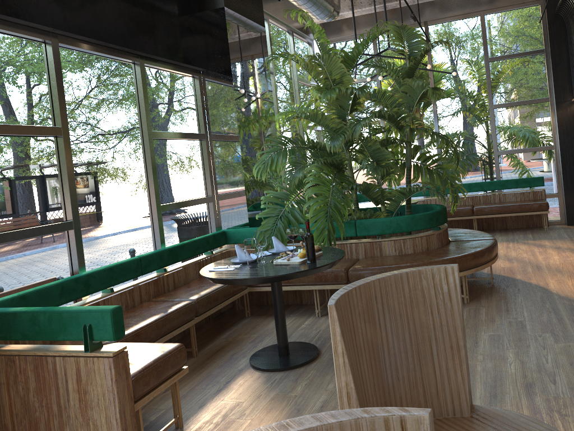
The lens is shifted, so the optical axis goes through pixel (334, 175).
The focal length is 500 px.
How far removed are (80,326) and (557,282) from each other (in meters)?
4.36

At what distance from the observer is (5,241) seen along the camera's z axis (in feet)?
10.5

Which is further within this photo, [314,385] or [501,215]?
[501,215]

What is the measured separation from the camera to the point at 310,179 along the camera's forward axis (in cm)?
500

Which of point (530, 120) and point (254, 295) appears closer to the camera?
point (254, 295)

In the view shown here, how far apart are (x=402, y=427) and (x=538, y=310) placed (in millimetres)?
4084

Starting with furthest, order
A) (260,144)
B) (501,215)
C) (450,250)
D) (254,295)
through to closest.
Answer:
(501,215) → (260,144) → (254,295) → (450,250)

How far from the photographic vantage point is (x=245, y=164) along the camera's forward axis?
5555mm

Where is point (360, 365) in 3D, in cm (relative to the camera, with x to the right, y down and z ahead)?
(7, 47, 122)

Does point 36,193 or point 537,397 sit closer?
point 537,397

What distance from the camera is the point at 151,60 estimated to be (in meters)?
4.76

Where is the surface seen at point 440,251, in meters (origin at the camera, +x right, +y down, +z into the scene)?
(1.04, 0.74, 4.88)

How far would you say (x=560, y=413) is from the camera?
2619mm

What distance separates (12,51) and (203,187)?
243 centimetres

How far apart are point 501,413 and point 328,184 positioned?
384 cm

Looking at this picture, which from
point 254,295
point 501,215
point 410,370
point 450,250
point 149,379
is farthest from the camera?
point 501,215

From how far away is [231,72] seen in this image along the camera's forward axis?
546 cm

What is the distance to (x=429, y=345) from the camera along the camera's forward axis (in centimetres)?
137

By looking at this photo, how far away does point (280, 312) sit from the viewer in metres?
3.78

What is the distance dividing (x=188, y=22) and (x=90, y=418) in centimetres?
398

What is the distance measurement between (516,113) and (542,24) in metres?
1.51

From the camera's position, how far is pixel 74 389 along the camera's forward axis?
8.22ft

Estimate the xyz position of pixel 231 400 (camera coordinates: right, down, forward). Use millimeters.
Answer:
(-660, 1439, 3190)
